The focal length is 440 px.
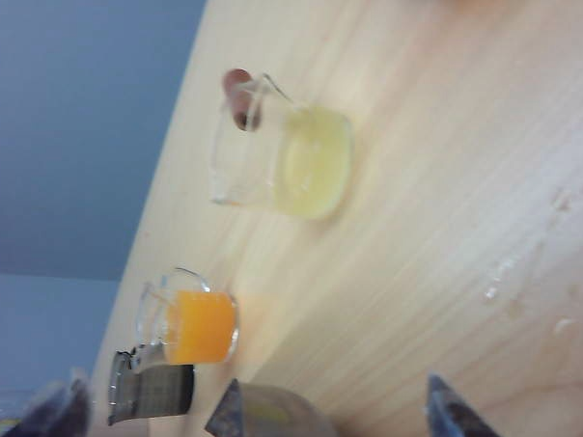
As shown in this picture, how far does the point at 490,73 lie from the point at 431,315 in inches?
3.33

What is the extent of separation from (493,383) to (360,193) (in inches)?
3.89

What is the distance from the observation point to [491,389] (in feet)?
0.422

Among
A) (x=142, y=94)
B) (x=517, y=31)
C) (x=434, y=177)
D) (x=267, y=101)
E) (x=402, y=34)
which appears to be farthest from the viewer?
(x=142, y=94)

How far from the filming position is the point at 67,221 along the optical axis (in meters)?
2.072

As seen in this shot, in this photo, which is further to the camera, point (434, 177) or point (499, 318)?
point (434, 177)

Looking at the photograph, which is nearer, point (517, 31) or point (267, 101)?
point (517, 31)

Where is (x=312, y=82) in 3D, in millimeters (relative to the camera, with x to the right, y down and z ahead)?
(13, -83, 265)

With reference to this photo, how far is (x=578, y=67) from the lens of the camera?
4.68 inches

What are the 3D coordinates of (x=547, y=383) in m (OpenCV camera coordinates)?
(0.067, 0.043, 0.114)

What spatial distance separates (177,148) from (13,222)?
5.962ft

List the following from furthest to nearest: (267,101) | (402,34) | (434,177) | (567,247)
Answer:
(267,101) > (402,34) > (434,177) > (567,247)

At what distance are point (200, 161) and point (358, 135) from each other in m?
0.304

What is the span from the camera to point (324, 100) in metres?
0.247

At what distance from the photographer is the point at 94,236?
2.202 m

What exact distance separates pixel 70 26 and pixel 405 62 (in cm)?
53.8

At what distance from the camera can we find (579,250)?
0.112 metres

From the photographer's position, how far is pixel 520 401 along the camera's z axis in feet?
0.394

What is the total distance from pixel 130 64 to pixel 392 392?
23.65 inches

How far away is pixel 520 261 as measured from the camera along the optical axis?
12.6cm

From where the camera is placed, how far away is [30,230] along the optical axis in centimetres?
209.4

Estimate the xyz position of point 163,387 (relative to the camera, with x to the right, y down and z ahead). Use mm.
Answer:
(-107, 141, 371)
